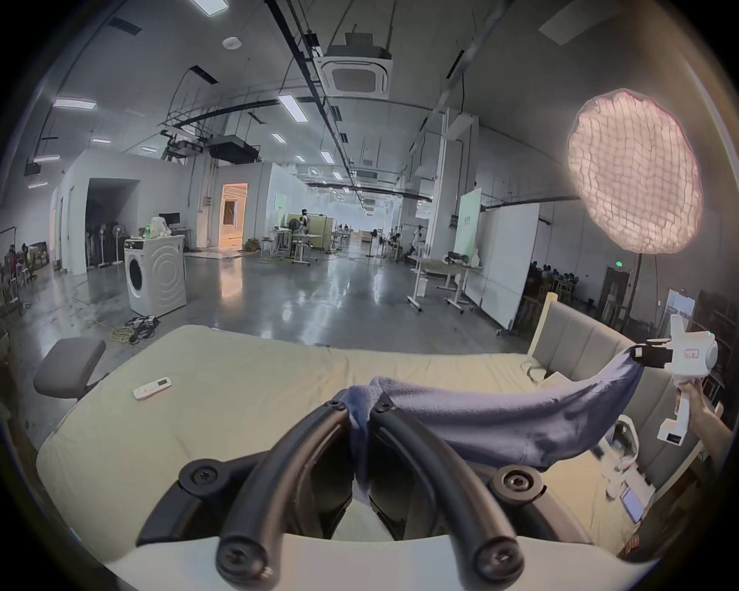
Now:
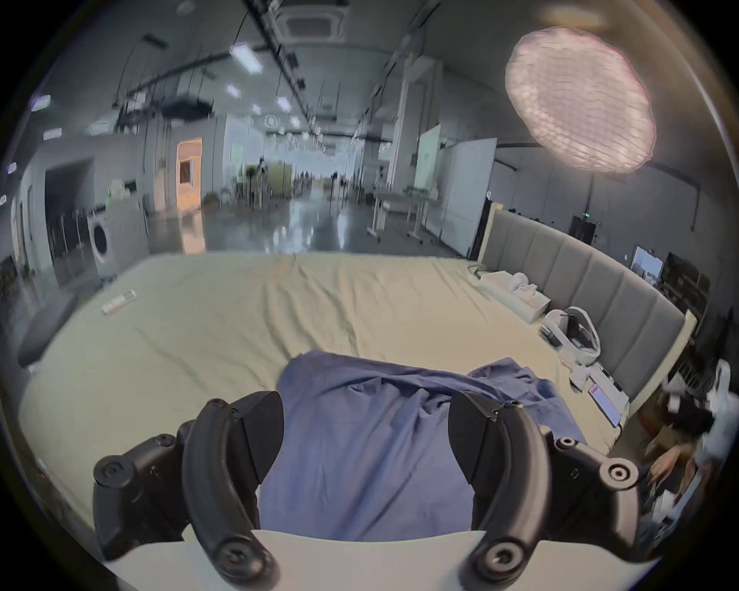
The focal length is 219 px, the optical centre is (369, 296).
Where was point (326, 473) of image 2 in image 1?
out of view
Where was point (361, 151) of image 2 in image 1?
[399, 207]
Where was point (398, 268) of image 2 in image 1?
[454, 377]
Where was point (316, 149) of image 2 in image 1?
[356, 202]
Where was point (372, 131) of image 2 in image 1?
[410, 188]
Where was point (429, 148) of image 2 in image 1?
[470, 211]
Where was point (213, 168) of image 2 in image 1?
[256, 214]
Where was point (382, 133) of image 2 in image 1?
[419, 189]
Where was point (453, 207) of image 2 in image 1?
[495, 276]
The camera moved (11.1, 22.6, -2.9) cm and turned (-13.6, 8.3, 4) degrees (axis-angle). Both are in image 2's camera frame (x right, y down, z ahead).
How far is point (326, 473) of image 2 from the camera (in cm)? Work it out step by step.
Same point in image 1: out of view, so can't triangulate
Estimated depth ≈ 23.1 cm
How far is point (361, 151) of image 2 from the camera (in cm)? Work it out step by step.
Same point in image 1: (399, 207)
Lens distortion: too large to triangulate
Estimated depth ≈ 590.0 cm
